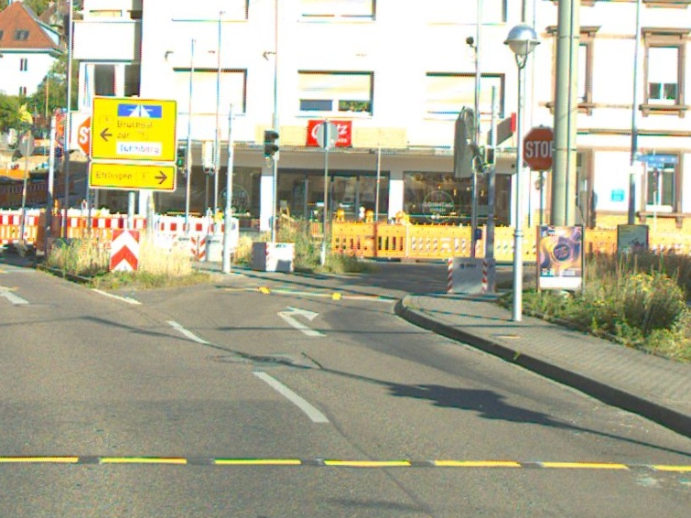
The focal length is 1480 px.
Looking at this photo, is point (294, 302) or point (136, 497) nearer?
point (136, 497)

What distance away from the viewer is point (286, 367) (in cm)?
1420

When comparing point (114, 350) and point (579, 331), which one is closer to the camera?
point (114, 350)

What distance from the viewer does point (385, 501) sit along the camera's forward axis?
795 cm

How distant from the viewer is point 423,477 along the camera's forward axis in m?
8.64

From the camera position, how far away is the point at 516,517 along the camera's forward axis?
7568 mm

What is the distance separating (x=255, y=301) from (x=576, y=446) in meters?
13.9

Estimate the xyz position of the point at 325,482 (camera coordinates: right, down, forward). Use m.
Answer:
(-0.12, 1.19, 8.35)

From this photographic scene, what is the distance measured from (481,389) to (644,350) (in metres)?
3.87

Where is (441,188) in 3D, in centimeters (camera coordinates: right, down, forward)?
(338, -239, 5327)

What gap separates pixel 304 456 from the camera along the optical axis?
9.23 metres

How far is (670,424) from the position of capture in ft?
37.3

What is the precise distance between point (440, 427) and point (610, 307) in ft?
31.1

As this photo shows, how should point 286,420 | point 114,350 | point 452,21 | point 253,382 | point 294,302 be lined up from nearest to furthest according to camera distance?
1. point 286,420
2. point 253,382
3. point 114,350
4. point 294,302
5. point 452,21

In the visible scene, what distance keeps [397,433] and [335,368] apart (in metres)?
3.83

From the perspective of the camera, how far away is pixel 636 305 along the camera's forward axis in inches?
712

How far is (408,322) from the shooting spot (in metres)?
20.6

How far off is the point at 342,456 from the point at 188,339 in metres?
7.74

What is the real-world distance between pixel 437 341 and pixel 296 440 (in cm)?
784

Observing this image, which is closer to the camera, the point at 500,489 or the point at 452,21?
the point at 500,489

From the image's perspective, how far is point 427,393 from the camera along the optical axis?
12.4m

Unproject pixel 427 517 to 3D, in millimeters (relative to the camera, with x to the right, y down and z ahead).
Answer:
(404, 1228, 7513)

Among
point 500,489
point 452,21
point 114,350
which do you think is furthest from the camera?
point 452,21
